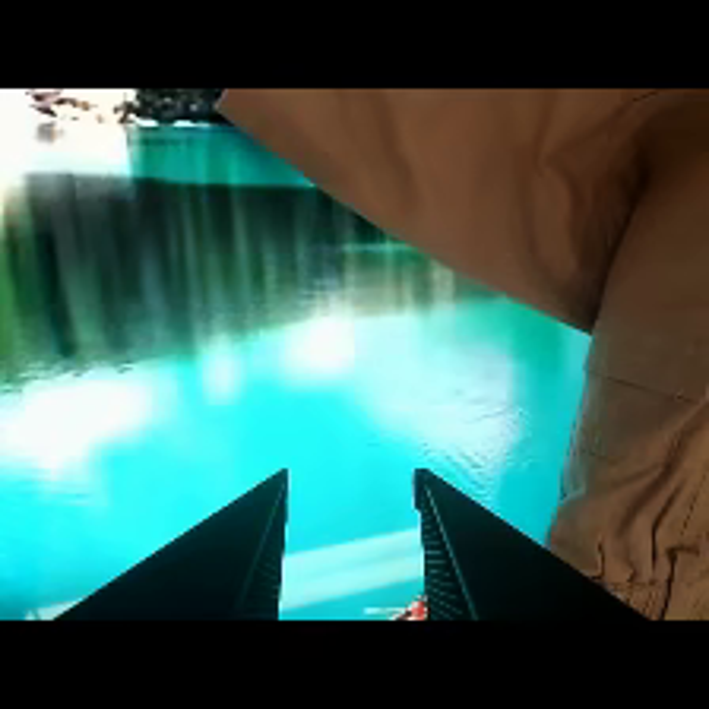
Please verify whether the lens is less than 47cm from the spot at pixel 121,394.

yes

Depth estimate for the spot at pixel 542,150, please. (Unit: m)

0.298m

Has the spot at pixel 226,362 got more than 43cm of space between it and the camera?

no

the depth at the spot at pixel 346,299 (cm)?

27.4cm

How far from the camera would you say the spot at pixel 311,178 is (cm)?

26.3cm

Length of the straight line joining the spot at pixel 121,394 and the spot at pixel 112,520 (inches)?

1.7in

